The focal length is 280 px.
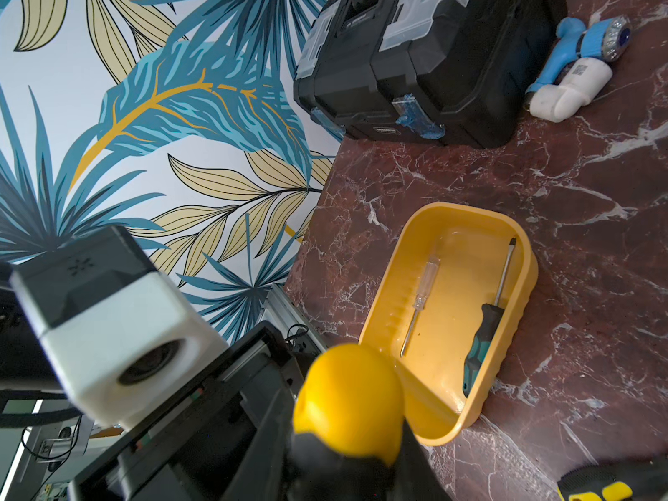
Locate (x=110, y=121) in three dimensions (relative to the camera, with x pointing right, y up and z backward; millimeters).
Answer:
(-420, 227, -535)

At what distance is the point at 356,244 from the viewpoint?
56.9cm

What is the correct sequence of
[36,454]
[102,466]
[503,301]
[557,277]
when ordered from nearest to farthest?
[102,466] → [557,277] → [503,301] → [36,454]

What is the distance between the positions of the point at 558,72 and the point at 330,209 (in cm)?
46.1

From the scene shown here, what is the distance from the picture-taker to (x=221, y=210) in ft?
2.24

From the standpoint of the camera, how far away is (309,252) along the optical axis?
2.304 feet

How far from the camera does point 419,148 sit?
0.50 metres

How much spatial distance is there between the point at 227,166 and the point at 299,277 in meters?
0.30

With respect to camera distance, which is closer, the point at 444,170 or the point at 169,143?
the point at 444,170

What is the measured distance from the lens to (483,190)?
0.38 m

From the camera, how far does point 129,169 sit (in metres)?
0.57

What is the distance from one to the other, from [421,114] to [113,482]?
393 millimetres

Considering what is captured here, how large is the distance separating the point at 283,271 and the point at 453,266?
53.2cm

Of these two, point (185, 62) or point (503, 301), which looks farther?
point (185, 62)

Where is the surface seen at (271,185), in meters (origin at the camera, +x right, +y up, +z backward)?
(-0.161, 0.156, -0.725)

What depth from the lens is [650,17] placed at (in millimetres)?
285

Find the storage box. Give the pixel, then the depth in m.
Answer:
(455, 312), 0.367 m

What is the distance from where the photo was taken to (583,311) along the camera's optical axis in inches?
10.67
